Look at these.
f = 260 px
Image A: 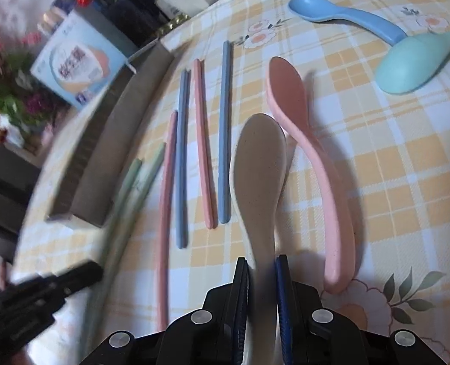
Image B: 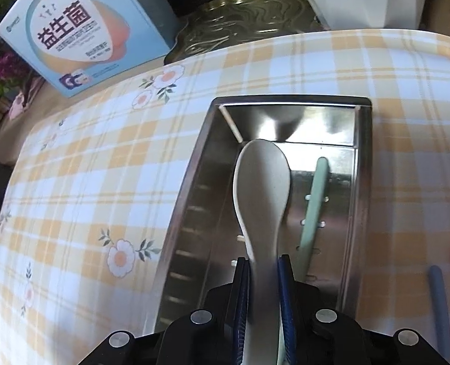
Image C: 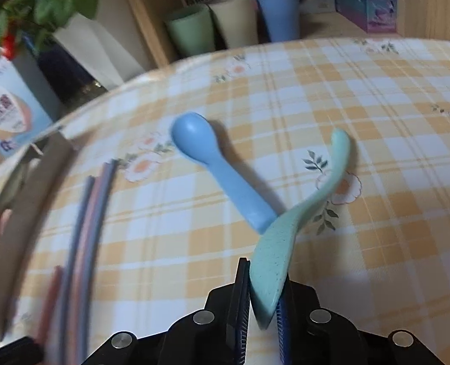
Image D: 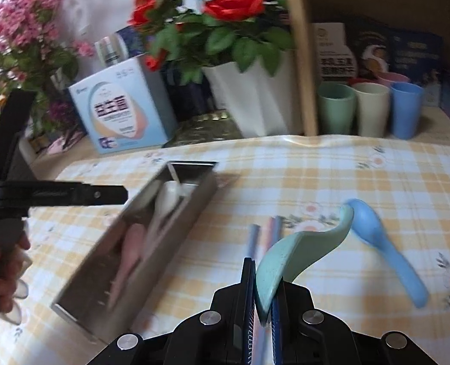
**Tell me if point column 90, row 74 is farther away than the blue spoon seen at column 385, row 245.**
yes

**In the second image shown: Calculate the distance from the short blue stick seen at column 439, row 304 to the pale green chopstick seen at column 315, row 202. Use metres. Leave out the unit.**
0.096

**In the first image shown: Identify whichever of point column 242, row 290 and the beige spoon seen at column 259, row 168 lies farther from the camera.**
beige spoon seen at column 259, row 168

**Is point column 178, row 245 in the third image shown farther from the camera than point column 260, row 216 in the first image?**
yes

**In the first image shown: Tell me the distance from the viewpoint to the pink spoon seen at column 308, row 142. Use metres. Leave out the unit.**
0.133

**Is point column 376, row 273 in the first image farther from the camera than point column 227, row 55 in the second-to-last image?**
no

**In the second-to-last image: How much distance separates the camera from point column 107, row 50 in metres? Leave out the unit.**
0.346

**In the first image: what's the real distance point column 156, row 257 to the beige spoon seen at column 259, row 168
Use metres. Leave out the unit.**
0.102

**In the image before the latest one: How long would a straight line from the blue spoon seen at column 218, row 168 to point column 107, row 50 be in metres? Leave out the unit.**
0.313

